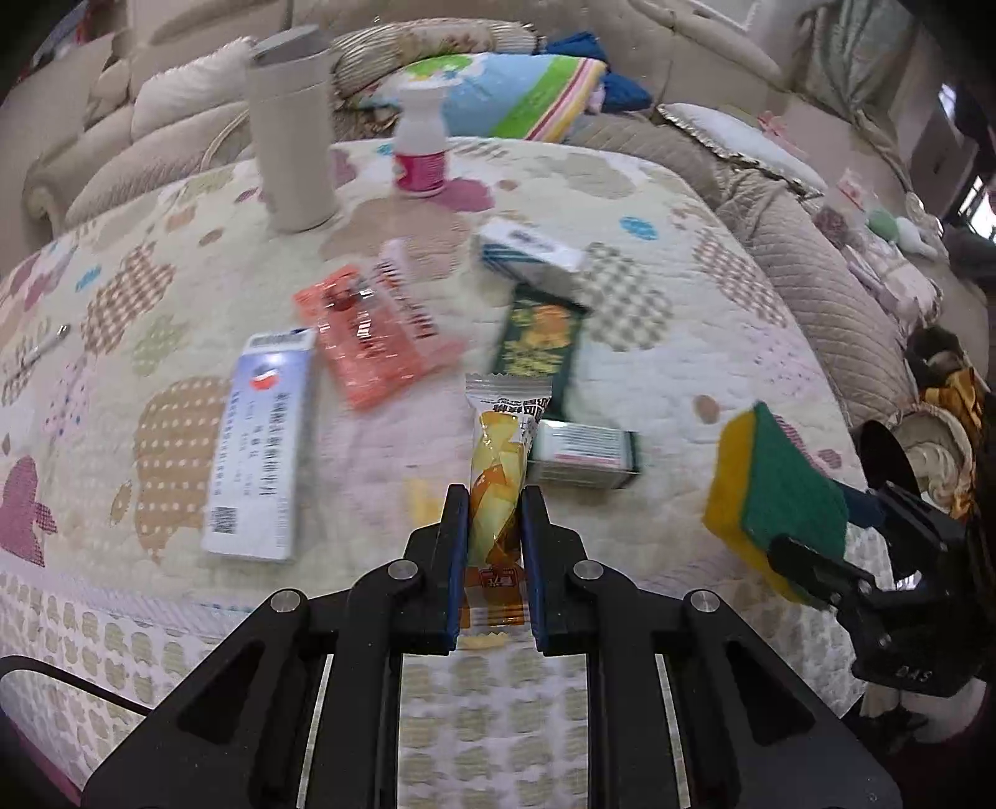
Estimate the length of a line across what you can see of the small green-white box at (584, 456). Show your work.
True size ≈ 3.1 cm
Endpoints: (582, 487), (588, 425)
Size in the image = √((588 − 582)² + (487 − 425)²) = 62 px
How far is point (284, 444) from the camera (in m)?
0.160
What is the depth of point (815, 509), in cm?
13.2
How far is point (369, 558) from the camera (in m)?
0.158
